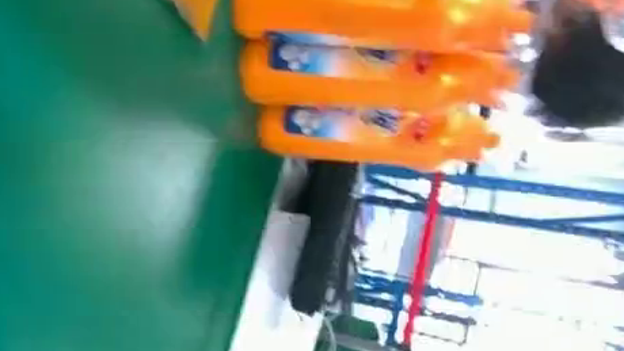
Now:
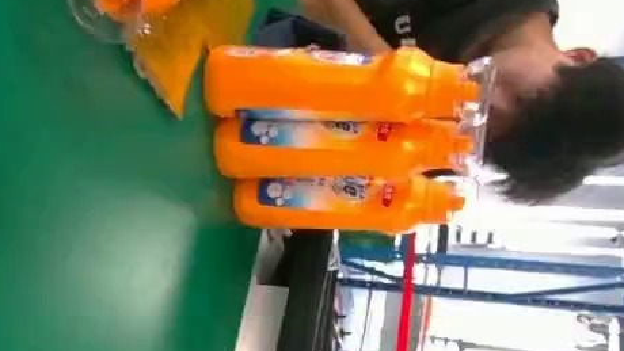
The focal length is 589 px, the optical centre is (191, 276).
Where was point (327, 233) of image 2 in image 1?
[353, 165]
